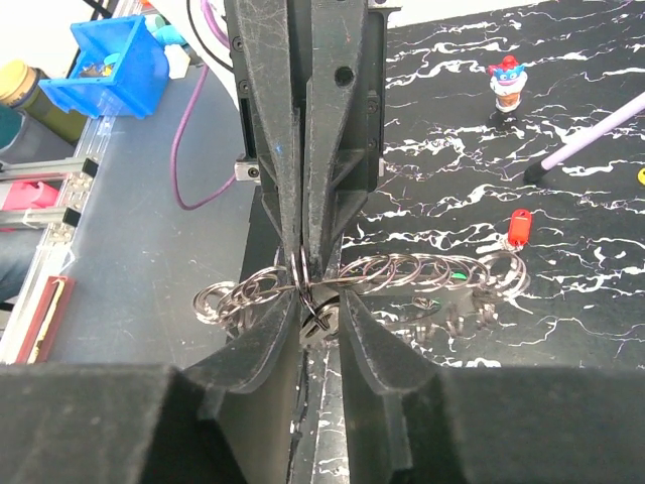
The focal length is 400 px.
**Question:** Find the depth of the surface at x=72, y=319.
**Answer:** It's about 26.3 inches away.

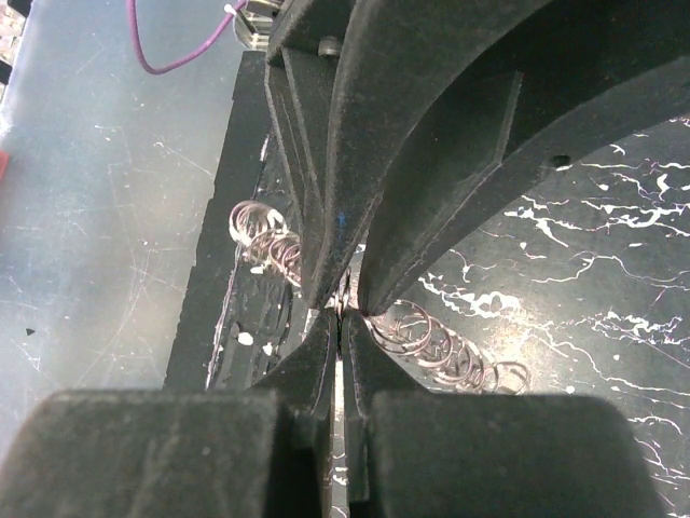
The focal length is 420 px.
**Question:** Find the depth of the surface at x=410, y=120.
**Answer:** It's about 3.1 inches away.

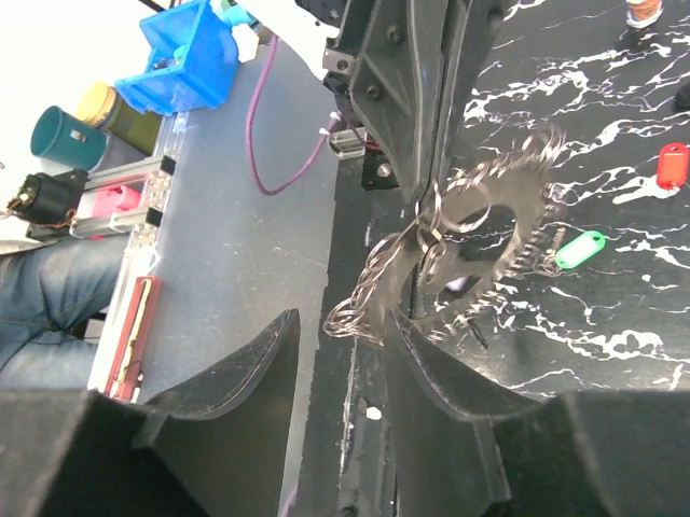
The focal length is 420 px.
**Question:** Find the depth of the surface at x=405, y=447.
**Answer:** It's about 3.9 inches away.

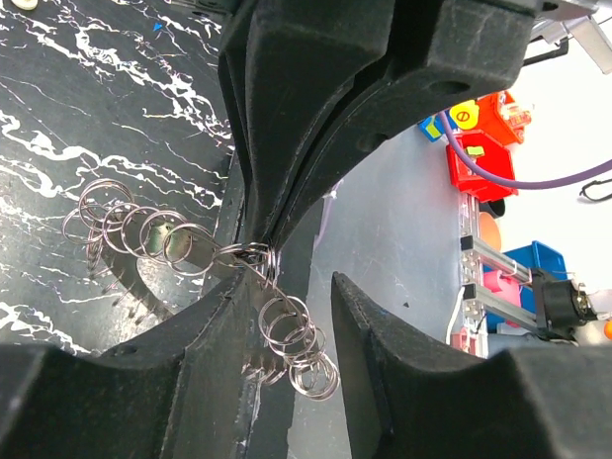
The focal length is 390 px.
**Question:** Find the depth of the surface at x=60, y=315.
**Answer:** It's about 13.7 inches away.

